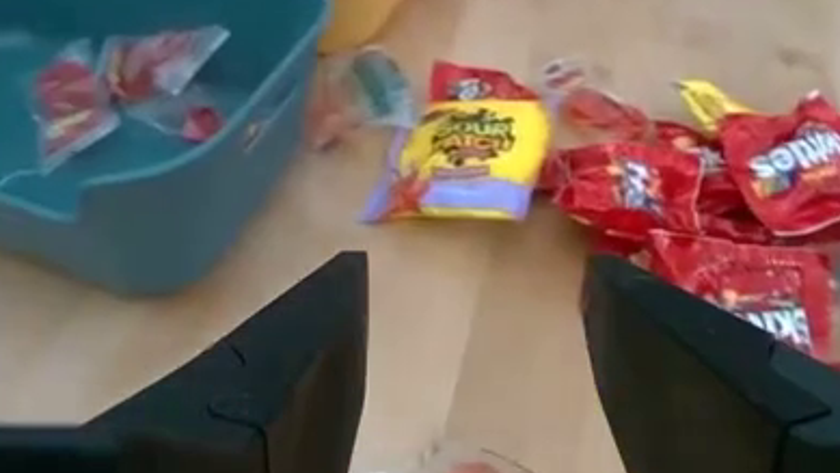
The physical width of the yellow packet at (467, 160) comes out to 7.3 cm.
